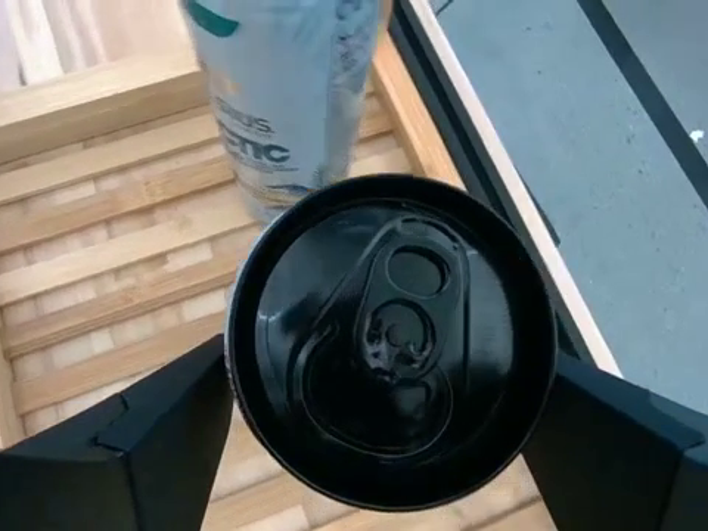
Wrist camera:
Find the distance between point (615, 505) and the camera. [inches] Looks like 2.8 in.
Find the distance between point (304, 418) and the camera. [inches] Looks like 3.4 in.
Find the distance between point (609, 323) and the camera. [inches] Looks like 43.4 in.
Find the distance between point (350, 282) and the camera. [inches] Looks like 3.4 in.
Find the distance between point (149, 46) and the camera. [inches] Looks like 10.9 in.
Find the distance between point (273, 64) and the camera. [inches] Looks like 4.9 in.
